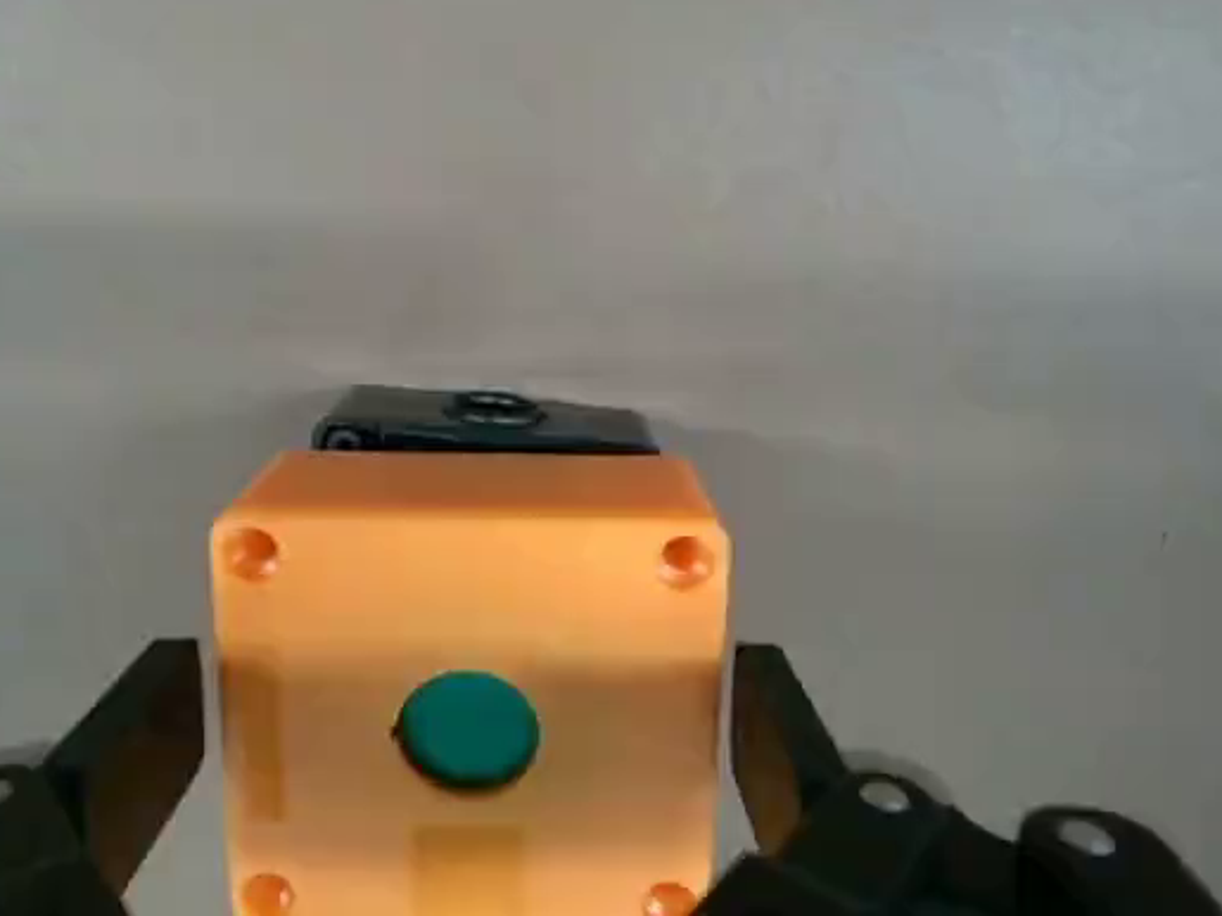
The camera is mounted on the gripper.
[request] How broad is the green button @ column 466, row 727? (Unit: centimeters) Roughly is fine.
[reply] 2 cm
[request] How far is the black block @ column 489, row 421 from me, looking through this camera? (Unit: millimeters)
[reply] 190 mm
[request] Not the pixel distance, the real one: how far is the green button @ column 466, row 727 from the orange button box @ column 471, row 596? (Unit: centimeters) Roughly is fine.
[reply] 2 cm
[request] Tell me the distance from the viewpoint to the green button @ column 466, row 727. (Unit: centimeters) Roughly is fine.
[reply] 14 cm
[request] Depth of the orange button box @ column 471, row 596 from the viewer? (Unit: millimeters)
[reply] 135 mm
